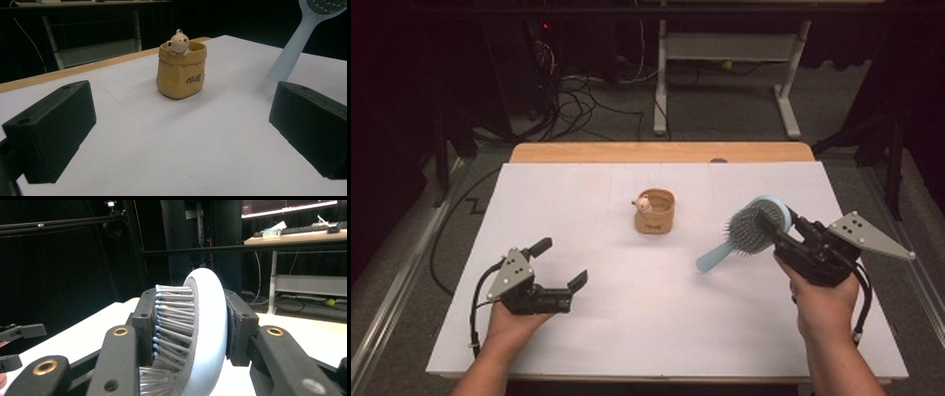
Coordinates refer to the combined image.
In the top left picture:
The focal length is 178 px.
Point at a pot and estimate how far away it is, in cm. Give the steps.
Pixel: (182, 73)
Opposite edges: (177, 99), (185, 34)
Apparent size = sqrt((185 - 177)^2 + (99 - 34)^2) = 65 px
Physical size: about 9.9 cm
Depth = focal length * physical size / apparent size = 178 * 9.9 / 65 = 27.1 cm
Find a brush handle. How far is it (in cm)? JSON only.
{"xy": [295, 45], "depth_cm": 26.5}
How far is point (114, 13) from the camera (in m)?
1.674
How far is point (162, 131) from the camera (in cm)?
22.8
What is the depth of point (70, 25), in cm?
149.9
